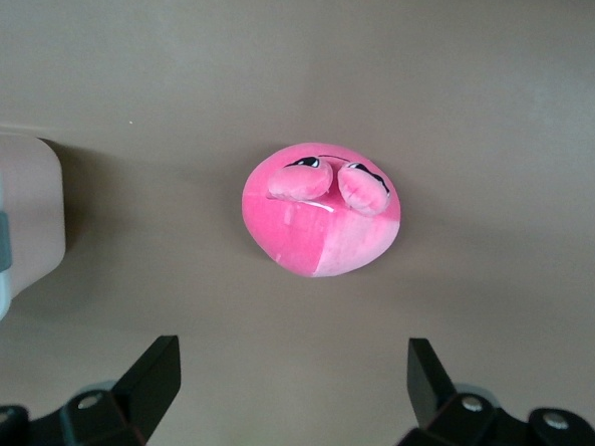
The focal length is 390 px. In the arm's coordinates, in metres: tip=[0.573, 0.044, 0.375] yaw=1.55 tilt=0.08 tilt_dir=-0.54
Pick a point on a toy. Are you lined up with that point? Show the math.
Toy: pixel (322, 210)
Going straight down, the gripper lands at: (319, 221)
Error right in the image ≈ 0.003 m
Error up in the image ≈ 0.013 m
Image right, in the arm's axes = (cos(yaw), sin(yaw)) = (cos(1.55), sin(1.55)) = (0.021, 1.000)
Image up, in the arm's axes = (-sin(yaw), cos(yaw)) = (-1.000, 0.021)
Move = error right * image right + error up * image up = 0.003 * (0.021, 1.000) + 0.013 * (-1.000, 0.021) = (-0.013, 0.003) m
New position = tip + move = (0.573, 0.044) + (-0.013, 0.003) = (0.560, 0.047) m
Distance to move = sqrt((-0.013)^2 + 0.003^2) = 0.013 m
Lined up (within 0.02 m)? 0.013 < 0.02, so yes
